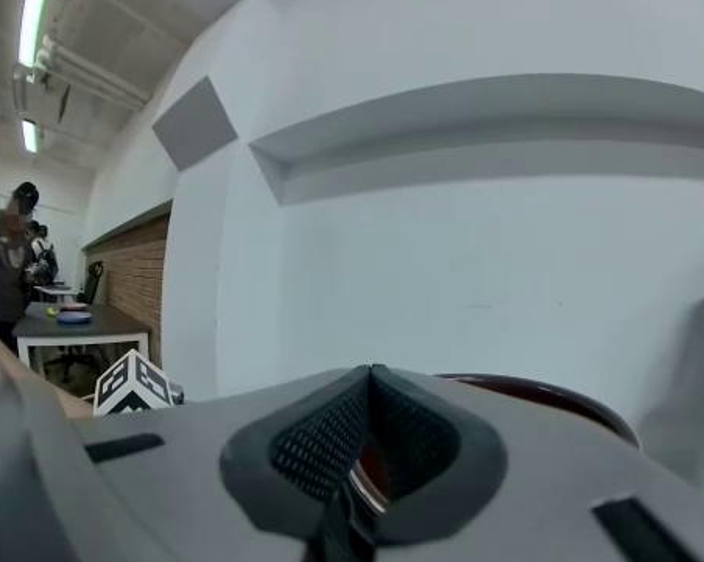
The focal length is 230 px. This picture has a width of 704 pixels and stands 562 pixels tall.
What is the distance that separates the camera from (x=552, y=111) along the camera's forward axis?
13.11 inches

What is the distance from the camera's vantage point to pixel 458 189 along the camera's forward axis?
1.571 feet

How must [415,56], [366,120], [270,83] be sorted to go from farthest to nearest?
[270,83] > [366,120] > [415,56]

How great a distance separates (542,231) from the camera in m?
0.396

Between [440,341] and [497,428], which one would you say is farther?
[440,341]

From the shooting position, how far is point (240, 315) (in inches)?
24.09

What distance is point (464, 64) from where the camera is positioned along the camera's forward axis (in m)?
0.310

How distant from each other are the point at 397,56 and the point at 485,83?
20.6 centimetres

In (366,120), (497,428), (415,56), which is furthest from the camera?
(366,120)

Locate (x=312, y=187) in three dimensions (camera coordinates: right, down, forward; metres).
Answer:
(-0.123, -0.277, 0.665)

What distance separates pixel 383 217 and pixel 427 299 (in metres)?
0.227

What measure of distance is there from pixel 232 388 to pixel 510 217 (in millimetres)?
799

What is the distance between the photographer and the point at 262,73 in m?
0.562

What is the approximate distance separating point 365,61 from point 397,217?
390mm

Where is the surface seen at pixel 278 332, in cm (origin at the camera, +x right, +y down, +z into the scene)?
(-22.5, 15.8, 70.8)

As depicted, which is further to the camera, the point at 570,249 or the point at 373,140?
the point at 373,140

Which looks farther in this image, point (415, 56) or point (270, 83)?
point (270, 83)

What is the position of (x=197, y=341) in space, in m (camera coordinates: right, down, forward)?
(-0.427, 0.175, 0.596)

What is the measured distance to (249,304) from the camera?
2.084 ft

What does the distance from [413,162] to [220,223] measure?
0.520 meters

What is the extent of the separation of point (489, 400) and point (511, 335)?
455 millimetres

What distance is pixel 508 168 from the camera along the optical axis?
1.391 feet

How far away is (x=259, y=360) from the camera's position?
662mm
